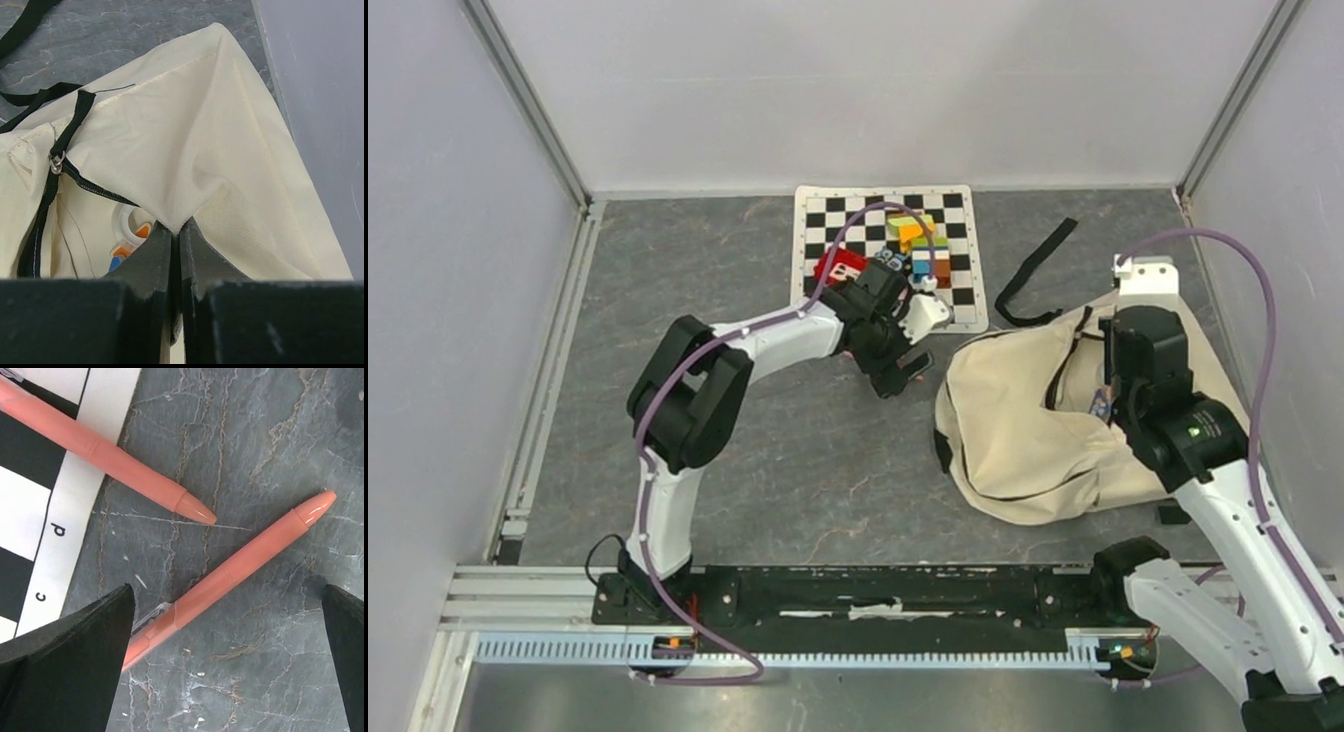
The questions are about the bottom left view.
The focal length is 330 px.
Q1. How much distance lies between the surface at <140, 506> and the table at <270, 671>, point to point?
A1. Around 10.4 cm.

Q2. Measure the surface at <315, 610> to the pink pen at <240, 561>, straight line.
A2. Somewhere around 4.5 cm.

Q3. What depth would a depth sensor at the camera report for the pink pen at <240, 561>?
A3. Around 13.8 cm.

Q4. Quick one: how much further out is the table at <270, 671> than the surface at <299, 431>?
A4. 4.0 cm, approximately.

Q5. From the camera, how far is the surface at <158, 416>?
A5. About 13.2 cm.

